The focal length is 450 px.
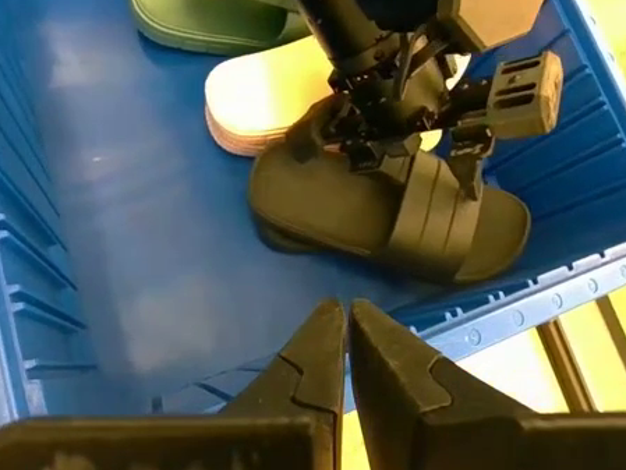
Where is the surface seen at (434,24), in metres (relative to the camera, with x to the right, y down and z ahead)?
(0.057, -0.099, 0.215)

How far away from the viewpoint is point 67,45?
41.9 centimetres

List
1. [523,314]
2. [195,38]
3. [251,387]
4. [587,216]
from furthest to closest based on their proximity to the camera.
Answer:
1. [195,38]
2. [587,216]
3. [523,314]
4. [251,387]

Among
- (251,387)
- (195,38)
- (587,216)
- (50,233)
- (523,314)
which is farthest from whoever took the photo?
(195,38)

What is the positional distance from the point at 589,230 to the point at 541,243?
0.153 feet

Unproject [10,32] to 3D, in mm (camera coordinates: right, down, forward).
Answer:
(-258, -172, 386)

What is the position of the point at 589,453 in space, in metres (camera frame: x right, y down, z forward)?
(0.022, 0.018, 0.036)

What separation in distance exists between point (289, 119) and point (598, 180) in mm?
254

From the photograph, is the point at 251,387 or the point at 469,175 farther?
the point at 469,175

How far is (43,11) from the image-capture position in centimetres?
42.1

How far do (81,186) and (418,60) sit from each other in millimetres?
295

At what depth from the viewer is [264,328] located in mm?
400

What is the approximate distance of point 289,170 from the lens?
0.383 meters

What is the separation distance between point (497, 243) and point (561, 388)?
0.228m

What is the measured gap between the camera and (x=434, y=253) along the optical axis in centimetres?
35.4

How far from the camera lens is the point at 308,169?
1.263ft

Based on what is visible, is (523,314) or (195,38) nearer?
(523,314)

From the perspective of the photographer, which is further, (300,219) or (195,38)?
(195,38)

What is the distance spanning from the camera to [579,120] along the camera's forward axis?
14.23 inches

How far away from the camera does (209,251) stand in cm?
40.4

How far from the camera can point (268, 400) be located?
0.061 meters

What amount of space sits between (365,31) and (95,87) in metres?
0.282

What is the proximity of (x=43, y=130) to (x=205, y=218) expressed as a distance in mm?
157
